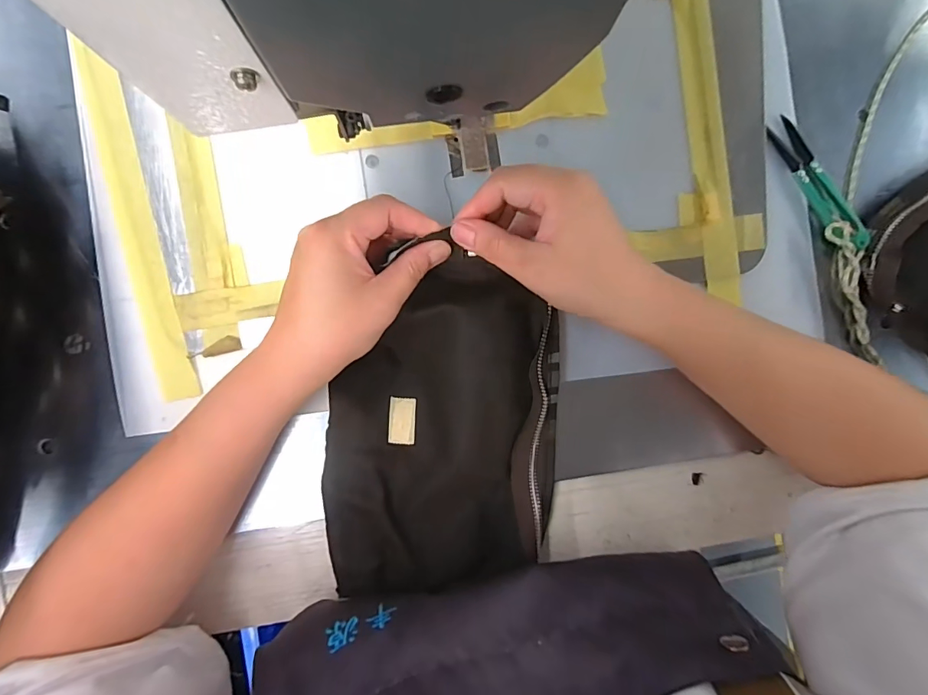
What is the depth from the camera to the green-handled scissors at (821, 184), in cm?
31.1
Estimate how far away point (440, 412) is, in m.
0.266
